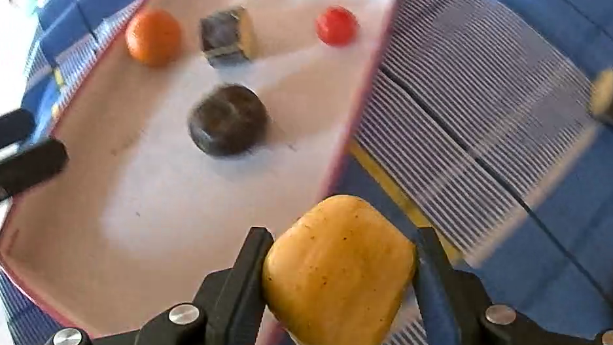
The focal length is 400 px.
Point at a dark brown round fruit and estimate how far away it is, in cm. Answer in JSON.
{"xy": [227, 123], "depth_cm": 20.3}
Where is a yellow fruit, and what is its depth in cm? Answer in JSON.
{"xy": [336, 273], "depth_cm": 9.7}
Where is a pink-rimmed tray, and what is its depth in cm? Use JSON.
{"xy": [122, 238], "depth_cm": 20.2}
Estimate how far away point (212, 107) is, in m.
0.211
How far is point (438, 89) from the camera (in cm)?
23.5
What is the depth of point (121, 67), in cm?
26.7
